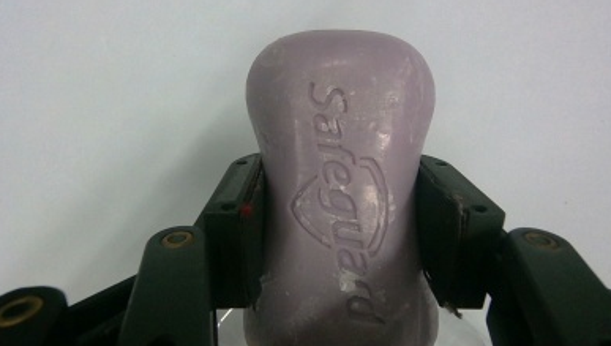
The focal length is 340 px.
<question>I'd like the distance from the camera to pixel (471,218). In m, please. A rough figure will do.</question>
<answer>0.07 m.</answer>
<question>Determine whether pixel (92,40) or pixel (300,139) is closer to the camera.</question>
<answer>Pixel (300,139).</answer>
<question>Distance of pixel (330,76) from the lens in m? A rough figure will do.</question>
<answer>0.07 m.</answer>
<question>How far away from the viewer does pixel (406,300) sit in m? A rough figure will do.</question>
<answer>0.07 m.</answer>
<question>How far away from the viewer does pixel (21,81) sit in m? A rough figure will do.</question>
<answer>0.20 m.</answer>
